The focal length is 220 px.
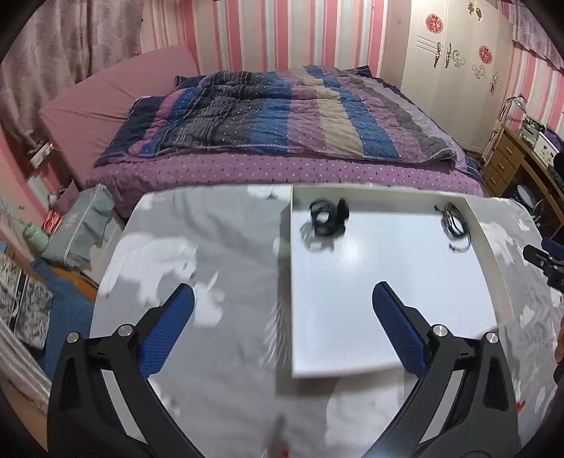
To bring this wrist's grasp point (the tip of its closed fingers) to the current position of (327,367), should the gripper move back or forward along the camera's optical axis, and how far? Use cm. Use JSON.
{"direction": "forward", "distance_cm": 5.5}

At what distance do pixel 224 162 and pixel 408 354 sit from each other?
909mm

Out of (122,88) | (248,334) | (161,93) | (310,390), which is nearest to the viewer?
(310,390)

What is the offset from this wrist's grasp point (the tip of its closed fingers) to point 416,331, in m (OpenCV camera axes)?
(0.052, 0.006, -0.066)

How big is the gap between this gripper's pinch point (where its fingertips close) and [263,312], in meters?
0.115

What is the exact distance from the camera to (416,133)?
931 mm

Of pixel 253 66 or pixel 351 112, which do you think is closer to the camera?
pixel 351 112

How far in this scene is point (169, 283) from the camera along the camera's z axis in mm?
244

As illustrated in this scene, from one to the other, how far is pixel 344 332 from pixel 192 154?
0.948 metres

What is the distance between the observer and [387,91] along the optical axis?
149.2cm

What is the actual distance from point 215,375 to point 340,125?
1.065 metres

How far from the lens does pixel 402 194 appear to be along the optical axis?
308 millimetres

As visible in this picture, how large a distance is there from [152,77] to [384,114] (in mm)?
1846

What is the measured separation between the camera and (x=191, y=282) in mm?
247

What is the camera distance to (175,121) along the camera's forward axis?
1073 mm

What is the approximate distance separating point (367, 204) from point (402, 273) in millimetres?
121

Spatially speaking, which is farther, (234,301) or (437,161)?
(437,161)

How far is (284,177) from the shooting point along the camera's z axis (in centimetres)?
83.4

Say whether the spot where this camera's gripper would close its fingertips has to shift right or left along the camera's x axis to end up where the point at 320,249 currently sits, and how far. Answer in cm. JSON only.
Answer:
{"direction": "right", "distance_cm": 5.1}

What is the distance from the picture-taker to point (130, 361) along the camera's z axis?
1.83 inches

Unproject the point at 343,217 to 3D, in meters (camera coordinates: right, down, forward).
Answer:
(0.080, -0.009, 0.275)

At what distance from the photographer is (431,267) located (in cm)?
25.5

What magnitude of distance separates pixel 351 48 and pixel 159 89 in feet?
6.860

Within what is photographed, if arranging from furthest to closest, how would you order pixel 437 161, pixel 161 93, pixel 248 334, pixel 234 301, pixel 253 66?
pixel 253 66
pixel 161 93
pixel 437 161
pixel 234 301
pixel 248 334

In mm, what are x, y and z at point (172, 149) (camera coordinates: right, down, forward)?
(-522, -360, 907)

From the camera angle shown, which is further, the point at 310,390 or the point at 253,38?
the point at 253,38

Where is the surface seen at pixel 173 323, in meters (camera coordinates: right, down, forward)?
(-0.050, 0.045, 0.084)
